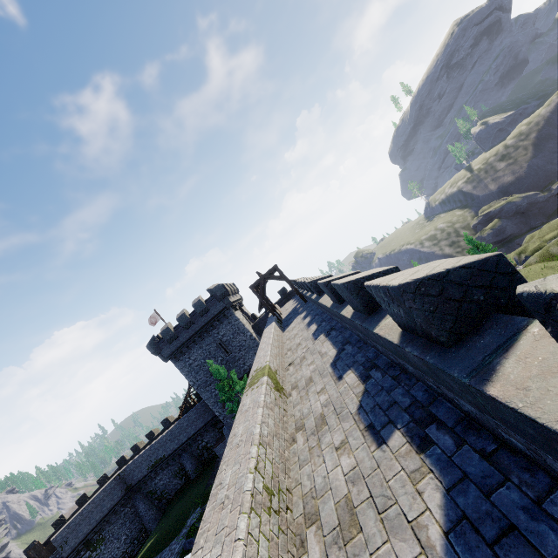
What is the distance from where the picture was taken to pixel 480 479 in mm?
2955

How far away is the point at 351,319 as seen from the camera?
279 inches

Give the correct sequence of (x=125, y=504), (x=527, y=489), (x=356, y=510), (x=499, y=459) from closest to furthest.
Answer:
1. (x=527, y=489)
2. (x=499, y=459)
3. (x=356, y=510)
4. (x=125, y=504)

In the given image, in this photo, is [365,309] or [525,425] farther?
[365,309]

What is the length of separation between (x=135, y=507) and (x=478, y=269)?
50156 millimetres

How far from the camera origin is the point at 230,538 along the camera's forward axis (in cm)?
335

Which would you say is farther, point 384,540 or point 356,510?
point 356,510

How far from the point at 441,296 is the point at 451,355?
675mm

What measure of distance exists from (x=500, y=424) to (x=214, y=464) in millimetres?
40945

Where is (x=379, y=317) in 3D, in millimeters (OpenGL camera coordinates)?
(2095, -807, -5805)

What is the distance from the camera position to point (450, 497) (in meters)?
3.03

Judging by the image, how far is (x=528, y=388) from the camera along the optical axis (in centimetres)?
221

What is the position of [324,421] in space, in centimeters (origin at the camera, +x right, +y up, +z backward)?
(101, -315, -617)

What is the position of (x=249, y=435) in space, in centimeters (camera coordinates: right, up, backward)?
(-59, -314, -560)

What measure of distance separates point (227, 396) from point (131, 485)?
25635 millimetres

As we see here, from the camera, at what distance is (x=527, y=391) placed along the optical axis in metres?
2.20

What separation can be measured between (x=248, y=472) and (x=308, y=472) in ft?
4.31

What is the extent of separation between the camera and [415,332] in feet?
13.3

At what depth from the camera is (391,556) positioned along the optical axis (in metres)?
2.95

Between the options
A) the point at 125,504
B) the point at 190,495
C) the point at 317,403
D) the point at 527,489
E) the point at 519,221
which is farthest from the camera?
the point at 519,221

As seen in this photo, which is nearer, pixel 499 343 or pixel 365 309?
pixel 499 343

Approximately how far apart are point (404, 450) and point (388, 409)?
1.00 metres

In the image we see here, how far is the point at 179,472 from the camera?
38.0 m
